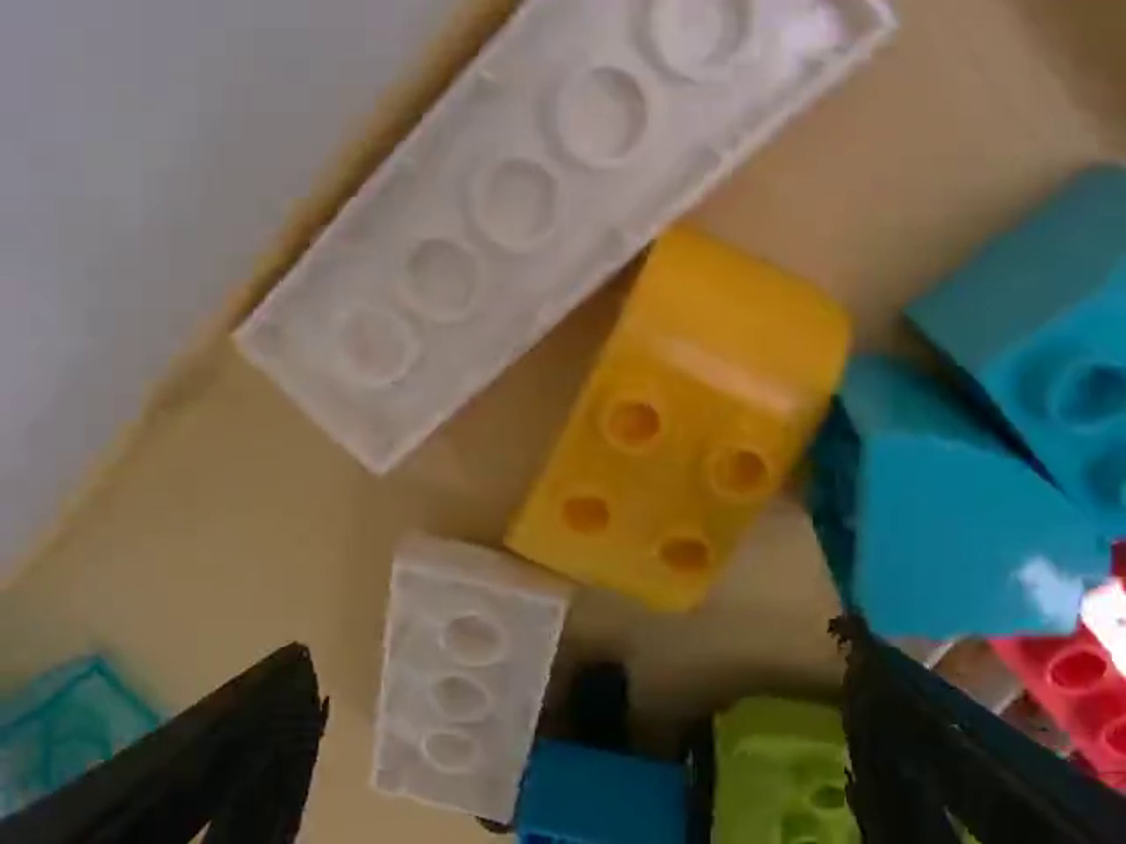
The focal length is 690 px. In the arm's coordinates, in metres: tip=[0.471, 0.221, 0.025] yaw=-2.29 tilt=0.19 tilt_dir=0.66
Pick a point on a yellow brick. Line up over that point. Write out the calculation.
Yellow brick: pixel (701, 405)
Spot straight below the gripper: (603, 589)
Offset right in the image: about 0.014 m
Offset up in the image: about 0.033 m
Image right, in the arm's axes = (cos(yaw), sin(yaw)) = (cos(-2.29), sin(-2.29)) = (-0.659, -0.752)
Image up, in the arm's axes = (-sin(yaw), cos(yaw)) = (0.752, -0.659)
Move = offset right * image right + offset up * image up = 0.014 * (-0.659, -0.752) + 0.033 * (0.752, -0.659) = (0.016, -0.032) m
New position = tip + move = (0.471, 0.221) + (0.016, -0.032) = (0.487, 0.189) m
Length of the move = sqrt(0.016^2 + (-0.032)^2) = 0.036 m
Lined up before the move (within 0.02 m)? 0.036 >= 0.02, so no
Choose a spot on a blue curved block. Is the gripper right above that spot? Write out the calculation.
Blue curved block: pixel (947, 540)
Spot straight below the gripper: (603, 589)
Offset right in the image: about 0.046 m
Offset up in the image: about 0.020 m
Image right, in the arm's axes = (cos(yaw), sin(yaw)) = (cos(-2.29), sin(-2.29)) = (-0.659, -0.752)
Image up, in the arm's axes = (-sin(yaw), cos(yaw)) = (0.752, -0.659)
Move = offset right * image right + offset up * image up = 0.046 * (-0.659, -0.752) + 0.020 * (0.752, -0.659) = (-0.015, -0.048) m
New position = tip + move = (0.471, 0.221) + (-0.015, -0.048) = (0.456, 0.173) m
Length of the move = sqrt((-0.015)^2 + (-0.048)^2) = 0.050 m
Lined up (within 0.02 m)? 0.050 >= 0.02, so no
